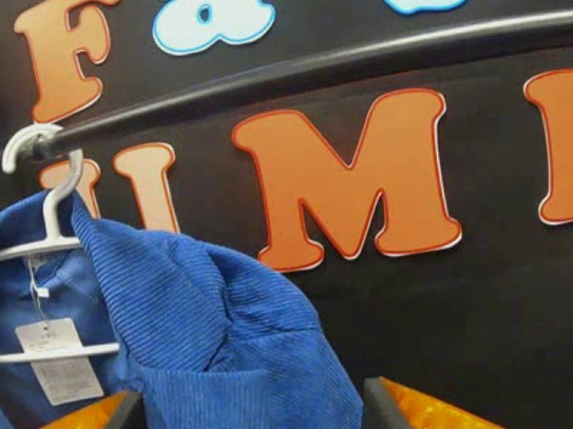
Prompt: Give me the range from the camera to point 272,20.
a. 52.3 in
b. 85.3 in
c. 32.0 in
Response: c

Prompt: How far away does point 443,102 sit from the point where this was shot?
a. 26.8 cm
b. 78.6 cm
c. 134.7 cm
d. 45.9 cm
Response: b

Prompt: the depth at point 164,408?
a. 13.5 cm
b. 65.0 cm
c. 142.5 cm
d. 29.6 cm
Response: d

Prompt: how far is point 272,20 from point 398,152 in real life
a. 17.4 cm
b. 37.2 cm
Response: b

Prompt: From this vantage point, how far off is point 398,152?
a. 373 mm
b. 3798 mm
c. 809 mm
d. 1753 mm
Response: c

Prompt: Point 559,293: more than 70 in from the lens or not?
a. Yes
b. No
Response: b

